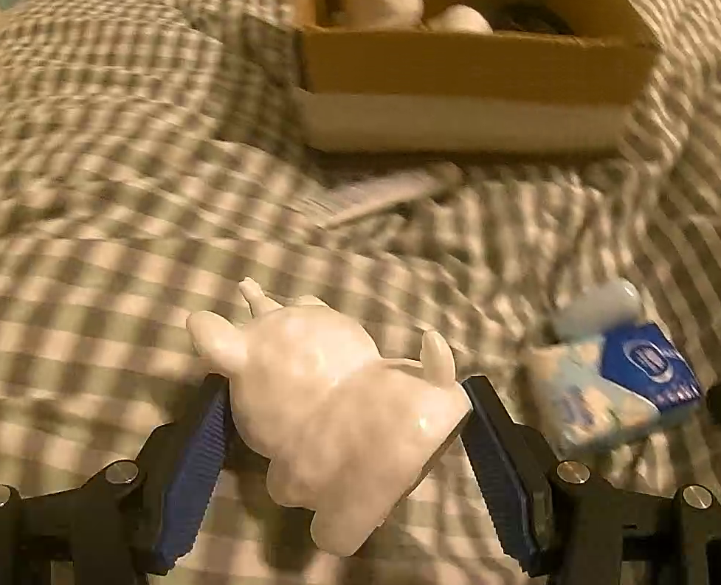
| camera range to the cardboard box seen at 474,59 | 8 inches |
| the glossy white animal figurine seen at 333,413 range from camera | 4 inches |
| larger camera distance the checked duvet seen at 69,206 or point 218,420 | the checked duvet seen at 69,206 |
